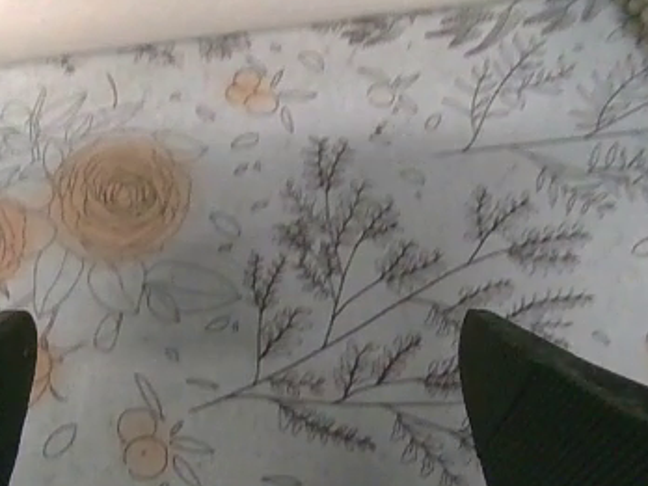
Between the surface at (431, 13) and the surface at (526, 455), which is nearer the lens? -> The surface at (526, 455).
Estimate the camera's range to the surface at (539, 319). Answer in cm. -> About 19.9 centimetres.
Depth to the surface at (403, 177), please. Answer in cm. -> About 21.0 centimetres.
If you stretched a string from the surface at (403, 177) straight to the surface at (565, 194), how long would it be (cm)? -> About 4.7 centimetres.
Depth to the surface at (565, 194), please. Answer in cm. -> About 21.5 centimetres.
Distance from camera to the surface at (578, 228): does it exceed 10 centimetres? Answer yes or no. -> Yes.
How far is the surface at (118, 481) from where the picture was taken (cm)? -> About 16.8 centimetres.
